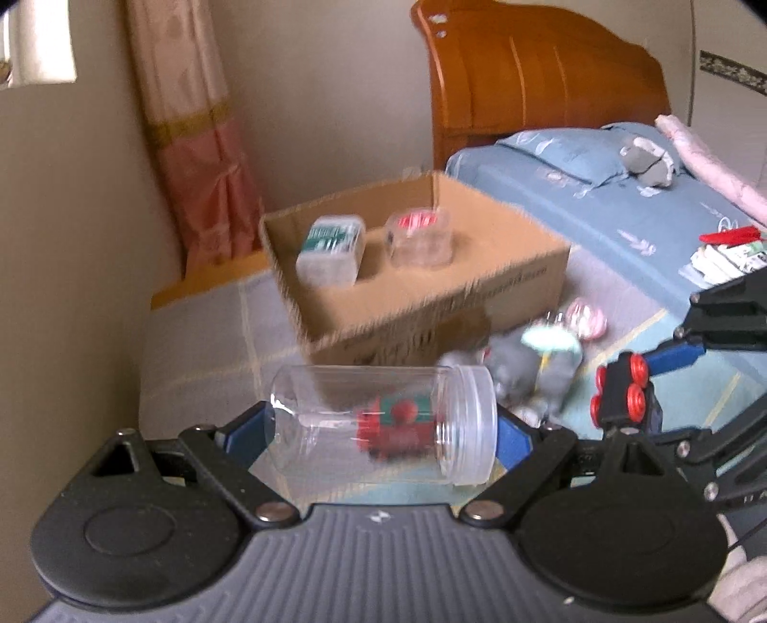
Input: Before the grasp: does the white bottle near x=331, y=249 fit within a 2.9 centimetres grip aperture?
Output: no
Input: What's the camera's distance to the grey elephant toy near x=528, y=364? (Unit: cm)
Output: Somewhere near 24.6 centimetres.
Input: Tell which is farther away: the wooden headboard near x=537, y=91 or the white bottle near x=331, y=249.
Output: The wooden headboard is the more distant one.
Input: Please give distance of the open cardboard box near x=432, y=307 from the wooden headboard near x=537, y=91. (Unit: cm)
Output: About 135.6 centimetres, straight-line.
